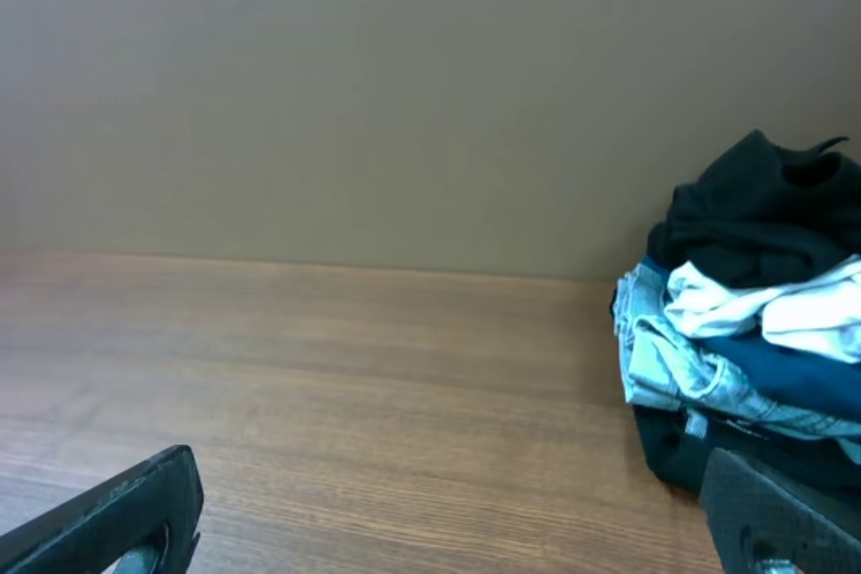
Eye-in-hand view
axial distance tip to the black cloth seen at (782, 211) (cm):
27.3
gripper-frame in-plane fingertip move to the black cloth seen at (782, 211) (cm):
21.6 to the right, 3.3 down
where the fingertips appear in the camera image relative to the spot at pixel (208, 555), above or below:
above
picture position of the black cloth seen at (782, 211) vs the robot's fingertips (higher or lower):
higher
